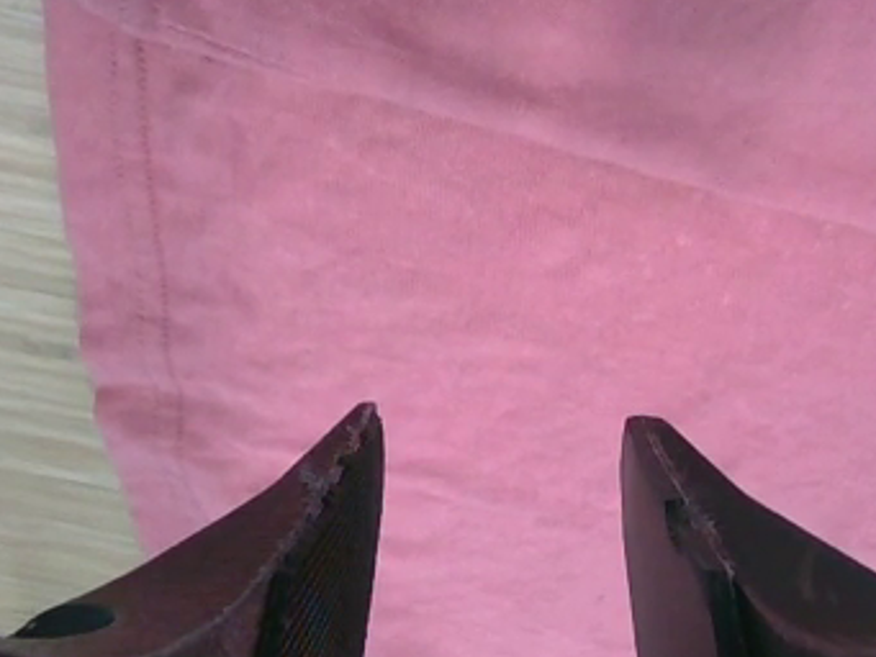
> How far from the tips of my gripper is the pink cloth located at (735, 70)?
about 8.7 centimeters
